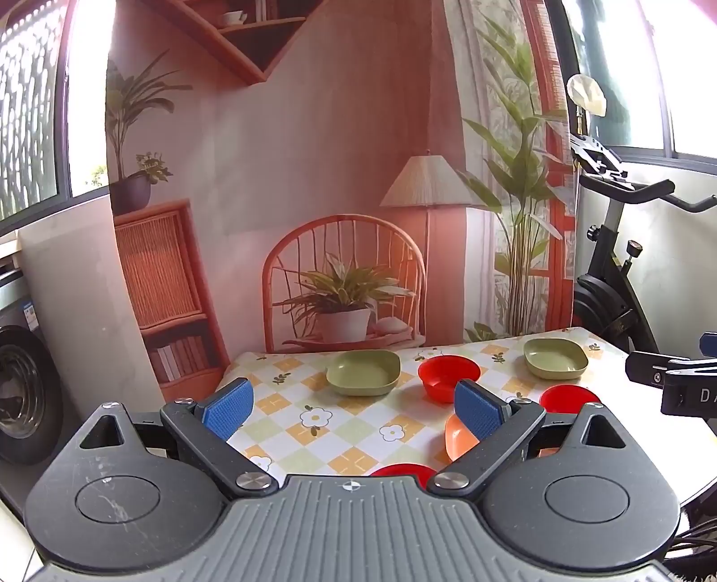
Q: What is the depth value of the spot at pixel (627, 218) in inches? Digits only.
A: 37.4
Q: Depth to the spot at pixel (432, 155), please. (in inches) Digits only.
A: 29.4
Q: Tell me the distance from the viewpoint to the spot at pixel (282, 262). (in inches) Digits only.
A: 31.1
Q: Camera-to-spot at pixel (221, 253) range in inches? Digits only.
A: 29.5
Q: distance camera the spot at pixel (584, 254)
(in inches) Digits only.
A: 45.2
